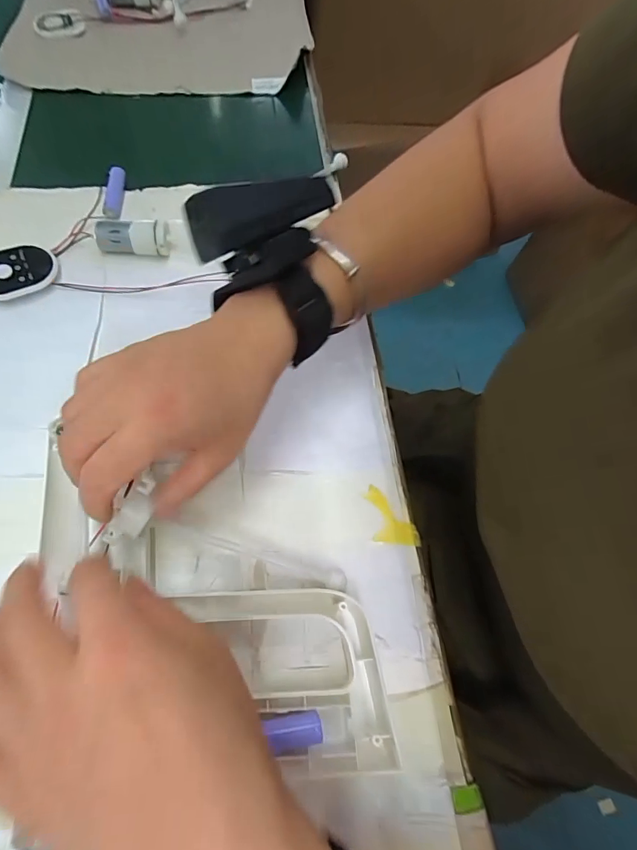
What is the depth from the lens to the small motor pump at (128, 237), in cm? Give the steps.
Edge pixels: (94, 237), (169, 239)
Physical size across the line of sight ≈ 6.3 cm
Size in pixels = sqrt((169 - 94)^2 + (239 - 237)^2) = 75 px
Focal length ≈ 420 px
Distance from the camera = focal length * physical size / size in pixels = 420 * 6.3 / 75 = 35.3 cm
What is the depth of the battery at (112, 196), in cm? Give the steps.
Edge pixels: (118, 166), (111, 220)
Physical size across the line of sight ≈ 4.9 cm
Size in pixels = sqrt((118 - 111)^2 + (220 - 166)^2) = 54 px
Distance from the camera = focal length * physical size / size in pixels = 420 * 4.9 / 54 = 38.1 cm
